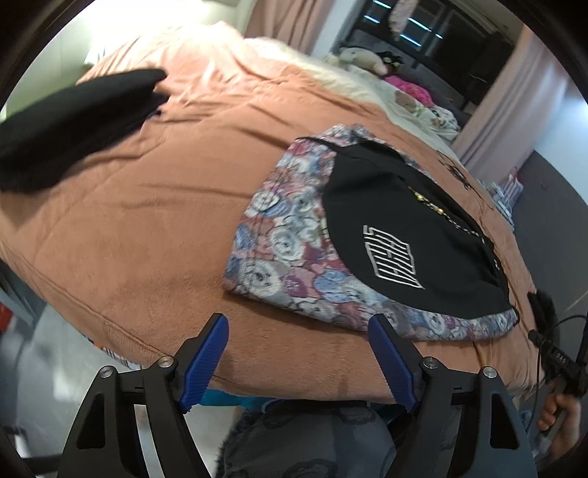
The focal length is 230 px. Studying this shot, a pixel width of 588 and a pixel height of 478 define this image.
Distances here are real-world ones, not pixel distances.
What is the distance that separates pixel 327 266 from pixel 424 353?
0.124 metres

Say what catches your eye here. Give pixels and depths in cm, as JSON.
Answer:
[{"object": "orange bedspread", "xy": [128, 220], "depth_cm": 15.3}]

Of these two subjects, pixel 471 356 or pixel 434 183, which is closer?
pixel 471 356

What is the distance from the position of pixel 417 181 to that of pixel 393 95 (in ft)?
4.122

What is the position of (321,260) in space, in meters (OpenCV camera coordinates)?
(0.023, 0.005, 0.195)

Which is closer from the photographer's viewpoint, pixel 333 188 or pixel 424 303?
pixel 424 303

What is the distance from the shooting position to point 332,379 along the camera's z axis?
14.0 cm

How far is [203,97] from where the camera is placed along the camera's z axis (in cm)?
36.7

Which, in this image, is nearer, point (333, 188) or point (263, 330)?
point (263, 330)

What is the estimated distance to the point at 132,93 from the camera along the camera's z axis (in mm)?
188

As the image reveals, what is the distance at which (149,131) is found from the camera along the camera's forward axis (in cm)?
23.9

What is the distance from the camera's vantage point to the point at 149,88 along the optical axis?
0.220m

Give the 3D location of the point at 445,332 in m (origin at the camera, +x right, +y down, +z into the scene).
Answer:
(0.150, 0.078, 0.180)

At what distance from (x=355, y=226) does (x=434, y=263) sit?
0.128 metres

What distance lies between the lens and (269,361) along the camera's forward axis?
134 millimetres

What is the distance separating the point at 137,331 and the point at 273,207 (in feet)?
0.527

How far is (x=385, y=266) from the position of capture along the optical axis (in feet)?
0.714

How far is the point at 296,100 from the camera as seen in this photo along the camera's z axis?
1.679 feet
